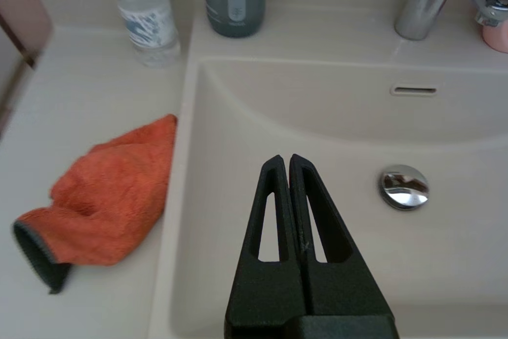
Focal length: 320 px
Query: How wide does the chrome drain plug measure in mm? Roughly is fine.
Result: 70 mm
Query: How far is it from the chrome drain plug at pixel (404, 186) over to the sink basin at pixel (466, 257) in mm? Roughly is fine.
Result: 115 mm
Query: Which object, the chrome drain plug or the towel, has more distance to the camera?
Result: the chrome drain plug
Query: What's the depth of the sink basin at pixel (466, 257) in this frame in mm? Roughly is fine.
Result: 392 mm
